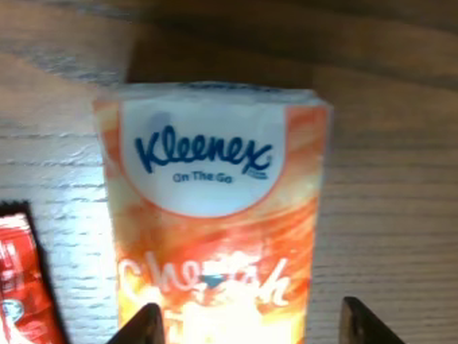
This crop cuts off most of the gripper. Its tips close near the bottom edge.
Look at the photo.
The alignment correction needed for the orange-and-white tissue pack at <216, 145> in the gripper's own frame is 6 mm to the left and 38 mm up.
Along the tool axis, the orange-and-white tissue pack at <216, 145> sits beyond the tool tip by 18 mm.
